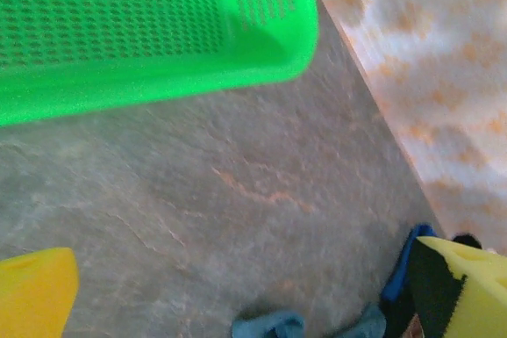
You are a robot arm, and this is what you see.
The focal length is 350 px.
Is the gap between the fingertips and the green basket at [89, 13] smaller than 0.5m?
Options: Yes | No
Yes

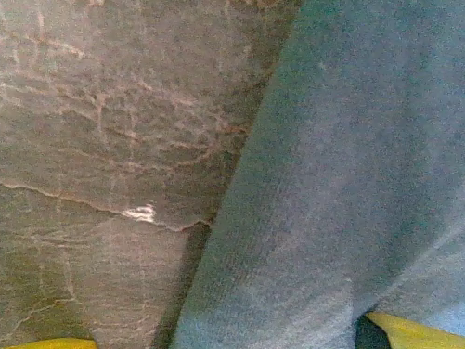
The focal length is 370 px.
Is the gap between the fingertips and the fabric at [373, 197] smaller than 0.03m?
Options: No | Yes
No

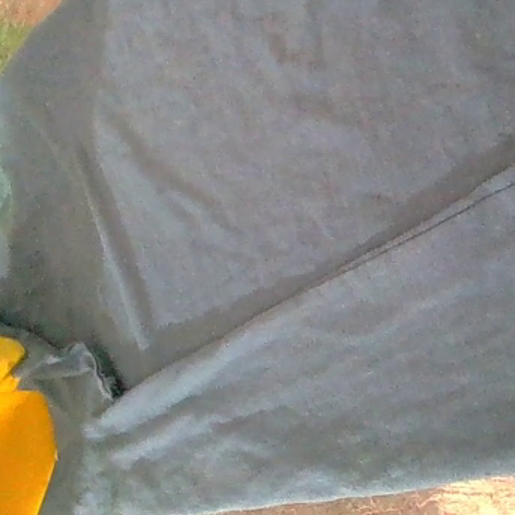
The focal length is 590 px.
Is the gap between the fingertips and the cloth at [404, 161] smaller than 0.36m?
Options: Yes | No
Yes

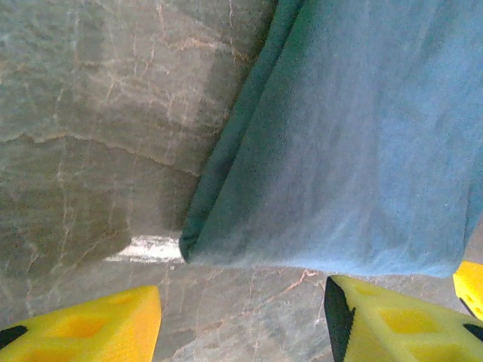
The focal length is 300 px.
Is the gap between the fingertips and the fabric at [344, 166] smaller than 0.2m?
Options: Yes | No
Yes

